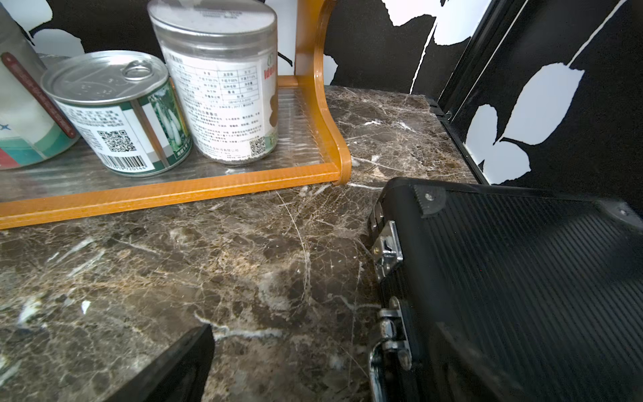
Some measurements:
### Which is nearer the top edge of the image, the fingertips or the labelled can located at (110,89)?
The labelled can located at (110,89) is closer to the top edge than the fingertips.

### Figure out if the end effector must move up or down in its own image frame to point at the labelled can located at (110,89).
It has to go up to point at the labelled can located at (110,89).

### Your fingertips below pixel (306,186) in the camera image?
Yes.

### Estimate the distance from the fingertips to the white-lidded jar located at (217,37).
Approximately 167 millimeters.

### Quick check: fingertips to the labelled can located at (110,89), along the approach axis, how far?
110 millimeters ahead.

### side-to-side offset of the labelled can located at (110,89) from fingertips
Around 146 millimeters to the left.

